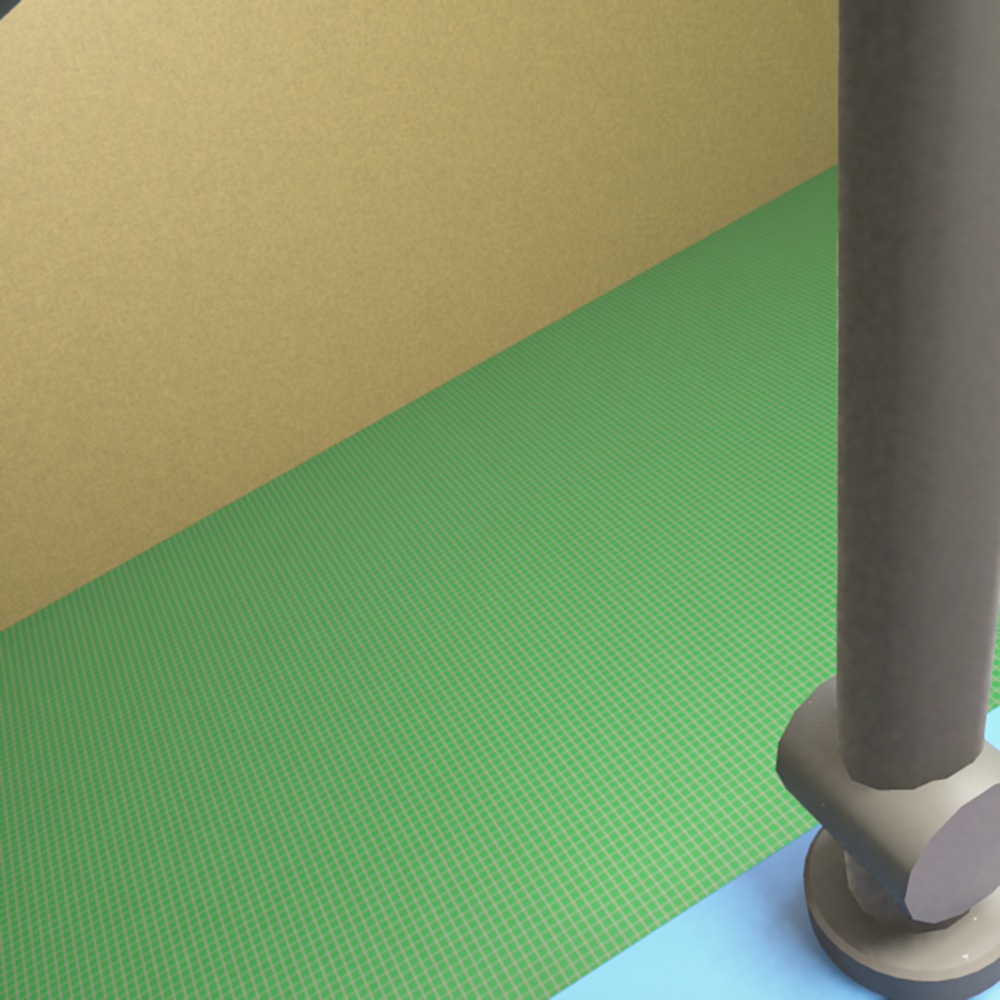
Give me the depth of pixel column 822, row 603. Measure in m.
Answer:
approx. 2.08 m
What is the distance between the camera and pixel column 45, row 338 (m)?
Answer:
approx. 2.51 m
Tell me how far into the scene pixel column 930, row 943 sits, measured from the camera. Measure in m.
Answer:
approx. 0.63 m
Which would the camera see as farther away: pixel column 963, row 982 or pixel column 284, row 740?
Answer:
pixel column 284, row 740
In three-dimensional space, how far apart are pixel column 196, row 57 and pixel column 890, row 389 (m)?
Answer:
approx. 2.36 m
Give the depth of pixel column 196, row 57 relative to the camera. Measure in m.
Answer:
approx. 2.44 m
